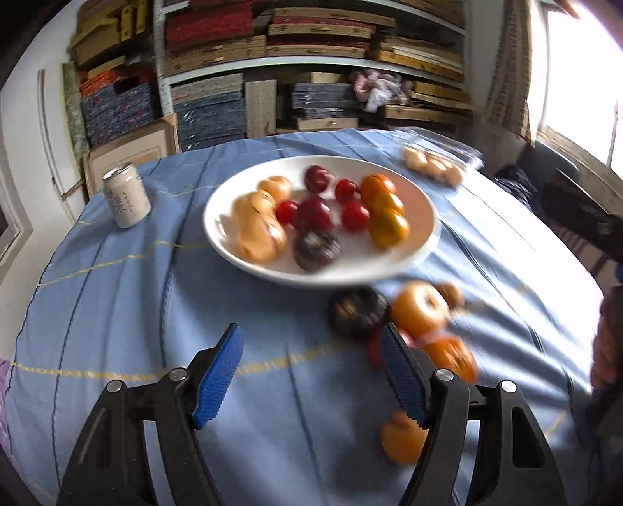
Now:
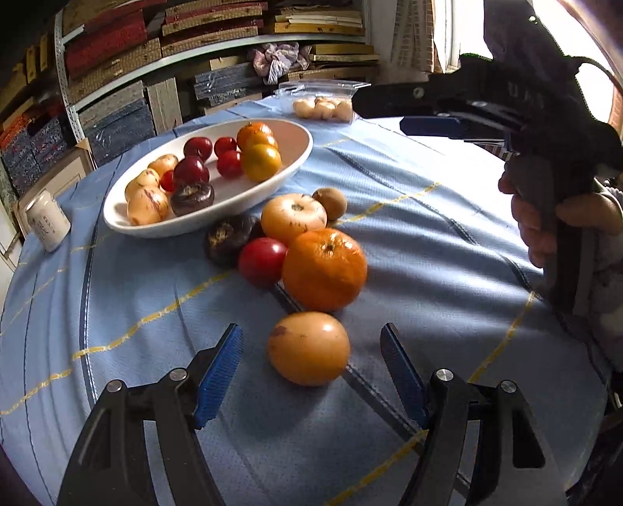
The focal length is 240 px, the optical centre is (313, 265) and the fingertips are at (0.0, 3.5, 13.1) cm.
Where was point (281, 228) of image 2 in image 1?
[412, 321]
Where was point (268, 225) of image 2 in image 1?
[401, 314]
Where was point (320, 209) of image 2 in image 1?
[445, 309]
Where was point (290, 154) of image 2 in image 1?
[418, 229]
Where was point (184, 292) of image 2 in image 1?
[297, 352]
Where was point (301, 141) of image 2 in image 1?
[428, 215]
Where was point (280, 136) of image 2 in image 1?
[406, 200]
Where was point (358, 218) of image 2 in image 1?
[465, 314]
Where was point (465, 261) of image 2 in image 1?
[534, 369]
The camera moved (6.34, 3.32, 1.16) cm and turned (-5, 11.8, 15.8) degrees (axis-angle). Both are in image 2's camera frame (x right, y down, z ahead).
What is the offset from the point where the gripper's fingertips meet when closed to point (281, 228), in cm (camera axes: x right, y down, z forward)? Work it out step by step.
In image 1: (412, 321)
Lens distortion: too large to triangulate
Depth ≈ 15.1 cm
Right of the camera = (x - centre x) × depth / focal length = (281 - 313) × 15.1 / 240 = -2.0 cm
Down from the camera = (y - centre y) × depth / focal length = (228 - 265) × 15.1 / 240 = -2.3 cm
From the fingertips = (right, down, depth) - fingertips = (-2.0, -2.3, 15.1) - (0.0, 3.5, 13.1) = (-2.0, -5.8, 2.0) cm
Between the fingers? no
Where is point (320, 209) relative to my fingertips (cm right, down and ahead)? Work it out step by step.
In image 1: (445, 309)
Lens distortion: too large to triangulate
Depth ≈ 16.5 cm
Right of the camera = (x - centre x) × depth / focal length = (320 - 313) × 16.5 / 240 = 0.5 cm
Down from the camera = (y - centre y) × depth / focal length = (209 - 265) × 16.5 / 240 = -3.9 cm
From the fingertips = (right, down, depth) - fingertips = (0.5, -3.9, 16.5) - (0.0, 3.5, 13.1) = (0.5, -7.4, 3.4) cm
Between the fingers? no
